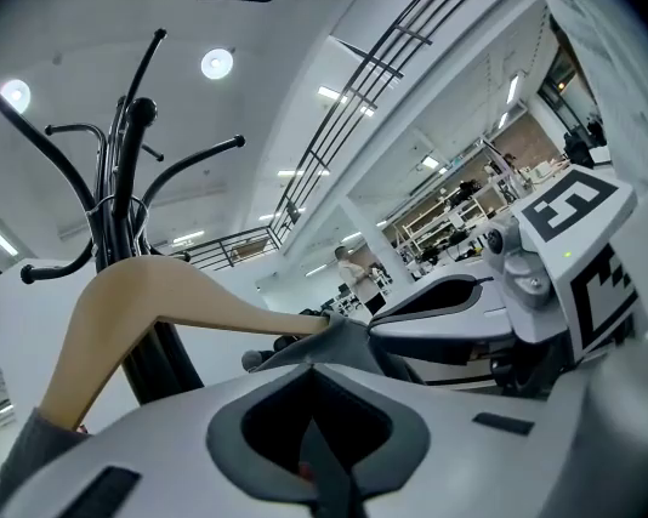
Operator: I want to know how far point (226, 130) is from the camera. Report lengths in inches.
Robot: 130.7 in
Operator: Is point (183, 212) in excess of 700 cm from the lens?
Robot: no
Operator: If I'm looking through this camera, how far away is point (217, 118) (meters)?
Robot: 3.017 m
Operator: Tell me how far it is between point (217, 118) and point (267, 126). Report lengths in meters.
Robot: 1.115 m
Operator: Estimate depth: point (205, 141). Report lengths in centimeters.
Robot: 331.5 cm
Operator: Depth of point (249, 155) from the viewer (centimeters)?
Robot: 409.3 cm
